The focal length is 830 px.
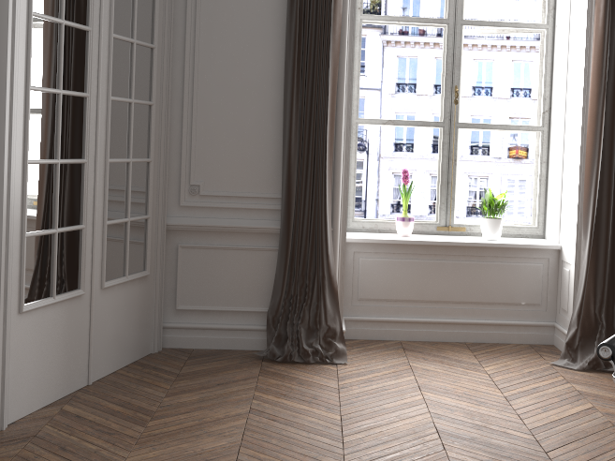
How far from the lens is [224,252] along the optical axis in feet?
17.3

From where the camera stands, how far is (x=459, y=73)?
5.78 m

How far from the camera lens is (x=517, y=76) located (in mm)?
8537

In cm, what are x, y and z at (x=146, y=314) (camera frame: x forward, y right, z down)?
(506, -95, 49)

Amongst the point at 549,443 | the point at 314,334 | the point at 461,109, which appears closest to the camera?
the point at 549,443

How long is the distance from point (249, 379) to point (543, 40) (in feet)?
10.7

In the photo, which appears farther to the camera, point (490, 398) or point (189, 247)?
point (189, 247)

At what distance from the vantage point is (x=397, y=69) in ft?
28.3

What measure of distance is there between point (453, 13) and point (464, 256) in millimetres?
1721

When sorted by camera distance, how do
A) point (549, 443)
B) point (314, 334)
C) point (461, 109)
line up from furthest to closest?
point (461, 109), point (314, 334), point (549, 443)

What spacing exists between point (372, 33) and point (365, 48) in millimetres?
172

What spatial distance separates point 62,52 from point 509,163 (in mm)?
5712

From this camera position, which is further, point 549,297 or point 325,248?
point 549,297

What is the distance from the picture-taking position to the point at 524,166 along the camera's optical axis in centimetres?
861

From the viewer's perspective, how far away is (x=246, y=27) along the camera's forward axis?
513cm

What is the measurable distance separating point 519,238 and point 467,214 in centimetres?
290

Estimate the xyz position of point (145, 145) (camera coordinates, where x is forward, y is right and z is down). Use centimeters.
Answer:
(489, -94, -50)

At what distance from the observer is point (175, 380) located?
460 centimetres

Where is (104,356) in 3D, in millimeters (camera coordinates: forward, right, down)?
(4631, -1092, 674)

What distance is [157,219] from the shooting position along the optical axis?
5.08m

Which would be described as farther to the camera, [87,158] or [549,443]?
[87,158]

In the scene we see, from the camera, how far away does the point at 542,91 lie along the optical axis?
5.92 m

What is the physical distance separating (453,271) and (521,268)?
47cm
